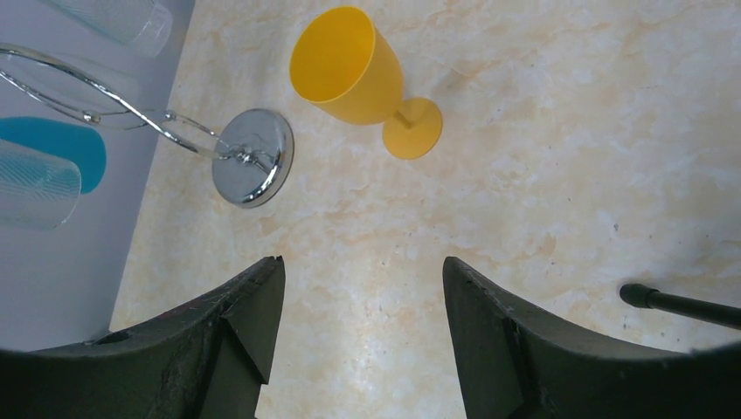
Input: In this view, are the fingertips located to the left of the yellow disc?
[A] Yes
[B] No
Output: A
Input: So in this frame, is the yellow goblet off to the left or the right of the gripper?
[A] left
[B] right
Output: A
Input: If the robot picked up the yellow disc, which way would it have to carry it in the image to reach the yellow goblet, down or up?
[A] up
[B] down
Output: A
